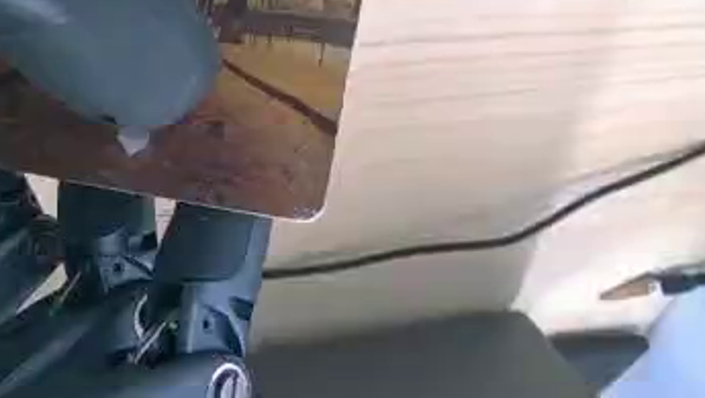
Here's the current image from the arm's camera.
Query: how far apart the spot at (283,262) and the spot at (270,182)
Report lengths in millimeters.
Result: About 298 millimeters
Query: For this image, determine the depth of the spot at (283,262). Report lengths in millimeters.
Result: About 423 millimeters
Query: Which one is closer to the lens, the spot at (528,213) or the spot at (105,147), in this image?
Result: The spot at (105,147)
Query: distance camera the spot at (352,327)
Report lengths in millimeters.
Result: About 488 millimeters
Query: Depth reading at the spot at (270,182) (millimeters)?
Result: About 127 millimeters
